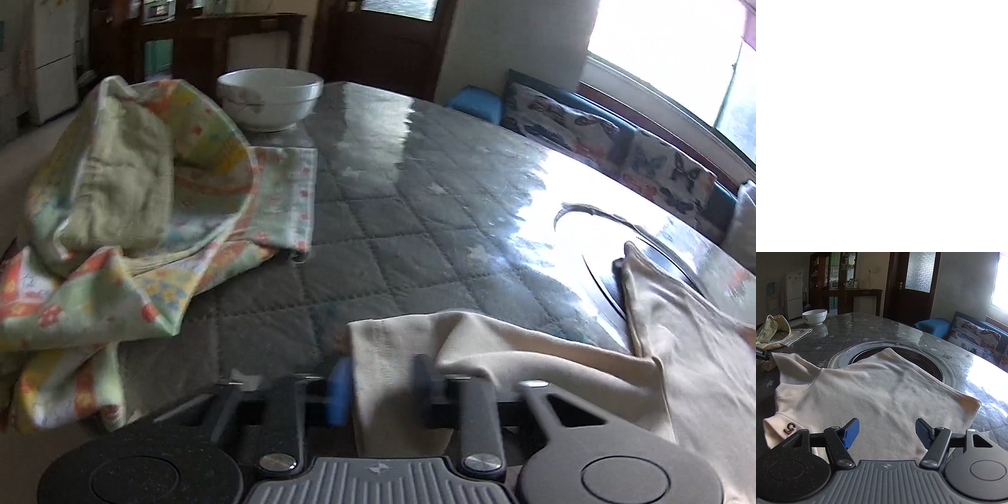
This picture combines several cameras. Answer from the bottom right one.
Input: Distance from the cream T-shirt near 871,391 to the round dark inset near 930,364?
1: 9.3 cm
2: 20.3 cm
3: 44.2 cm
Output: 2
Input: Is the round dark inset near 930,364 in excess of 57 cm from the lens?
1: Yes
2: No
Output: 2
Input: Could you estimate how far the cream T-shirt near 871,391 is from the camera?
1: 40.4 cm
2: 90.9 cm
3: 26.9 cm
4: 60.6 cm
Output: 3
